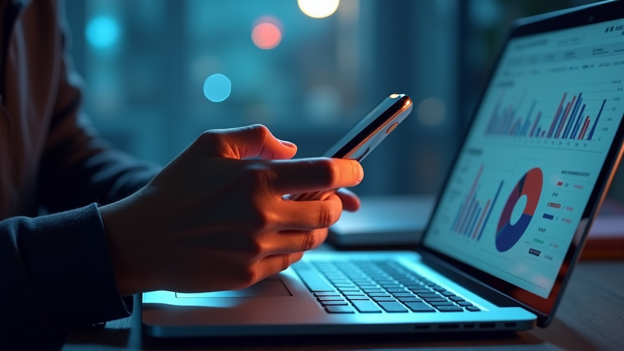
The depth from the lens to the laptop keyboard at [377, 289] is 66.5 cm.
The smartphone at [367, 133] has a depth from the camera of 63.7 cm.
